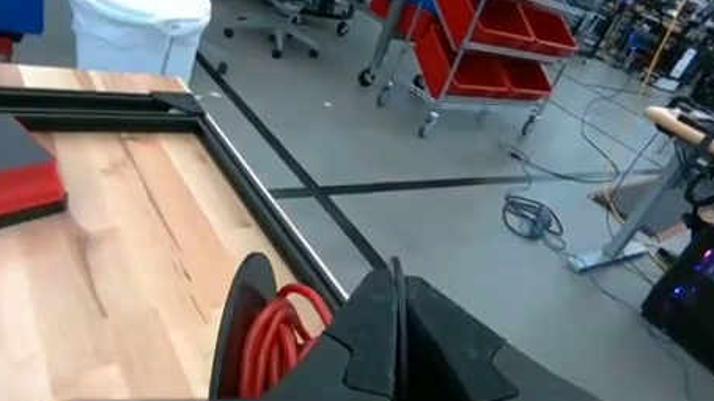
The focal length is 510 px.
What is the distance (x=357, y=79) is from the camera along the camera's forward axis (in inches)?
141.72

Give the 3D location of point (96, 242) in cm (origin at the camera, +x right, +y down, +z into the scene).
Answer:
(-24.0, 3.9, 46.3)

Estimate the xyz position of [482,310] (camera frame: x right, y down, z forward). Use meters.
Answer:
(0.449, 0.397, 1.831)

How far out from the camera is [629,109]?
5179mm

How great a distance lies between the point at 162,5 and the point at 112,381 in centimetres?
149.7

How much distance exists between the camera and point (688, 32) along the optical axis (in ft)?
16.171

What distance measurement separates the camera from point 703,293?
1.997 meters

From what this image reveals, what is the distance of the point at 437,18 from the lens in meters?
3.062

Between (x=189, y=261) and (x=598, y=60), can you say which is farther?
(x=598, y=60)

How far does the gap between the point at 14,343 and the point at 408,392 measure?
373mm

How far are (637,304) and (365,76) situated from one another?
7.040 ft

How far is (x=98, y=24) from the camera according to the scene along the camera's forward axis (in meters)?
1.518

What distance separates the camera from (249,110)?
262.5 cm

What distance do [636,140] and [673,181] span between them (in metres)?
2.564

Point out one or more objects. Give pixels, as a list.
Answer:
- small red coil [285, 334]

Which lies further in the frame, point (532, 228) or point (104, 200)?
point (532, 228)

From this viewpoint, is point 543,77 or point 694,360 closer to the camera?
point 694,360

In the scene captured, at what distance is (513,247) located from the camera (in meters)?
2.303
